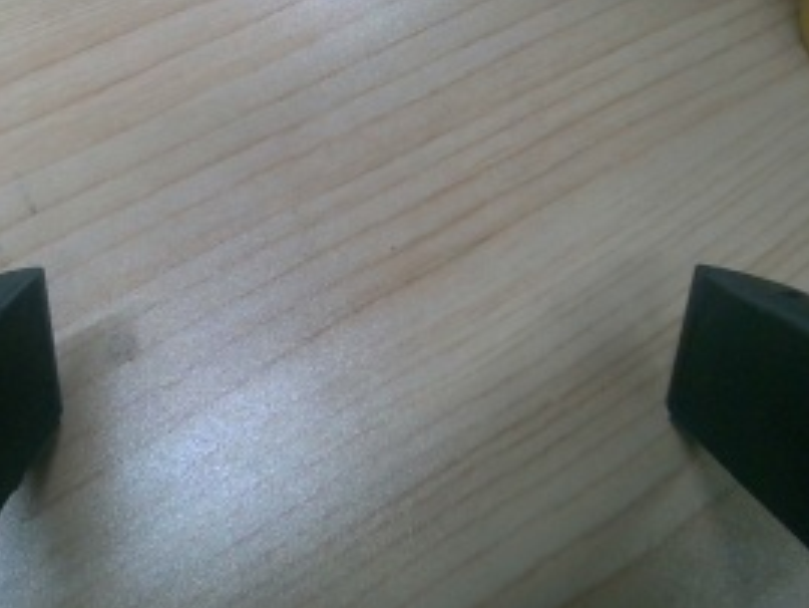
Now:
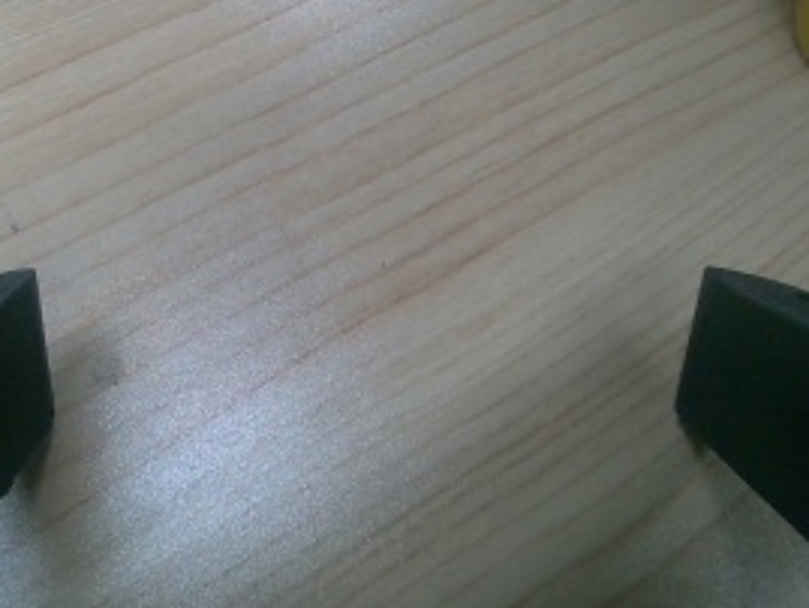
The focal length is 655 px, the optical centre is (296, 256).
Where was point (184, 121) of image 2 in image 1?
[199, 108]
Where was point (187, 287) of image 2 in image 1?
[202, 267]
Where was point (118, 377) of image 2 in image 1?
[133, 353]
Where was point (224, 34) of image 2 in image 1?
[237, 24]
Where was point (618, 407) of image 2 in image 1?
[623, 387]
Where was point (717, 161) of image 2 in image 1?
[722, 150]
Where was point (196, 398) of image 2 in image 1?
[210, 374]
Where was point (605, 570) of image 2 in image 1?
[610, 544]
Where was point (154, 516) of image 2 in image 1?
[169, 487]
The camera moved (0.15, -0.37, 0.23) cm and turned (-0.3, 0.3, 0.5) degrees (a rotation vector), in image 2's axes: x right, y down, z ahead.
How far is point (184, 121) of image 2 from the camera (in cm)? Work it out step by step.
In image 1: (199, 108)
Lens distortion: small
Without the rotation = (199, 108) rotated by (0.3, -0.3, -0.5) degrees = (194, 105)
Parallax in y = 105 - 121 = -16 px
Pixels from centre = 105 - 256 = -151 px
Depth = (focal length * move down - pixels from centre * move ahead) / parallax = (655 * (-0.37) - (-151) * 0.23) / (-16) = (-242.35 - (-34.73)) / (-16) = -207.62 / (-16) = 13.0 cm
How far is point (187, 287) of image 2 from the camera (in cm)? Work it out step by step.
In image 1: (202, 267)
Lens distortion: small
Without the rotation = (202, 267) rotated by (0.3, -0.3, -0.5) degrees = (199, 264)
Parallax in y = 264 - 287 = -23 px
Pixels from centre = 264 - 256 = 8 px
Depth = (focal length * move down - pixels from centre * move ahead) / parallax = (655 * (-0.37) - 8 * 0.23) / (-23) = (-242.35 - 1.84) / (-23) = -244.19 / (-23) = 10.6 cm
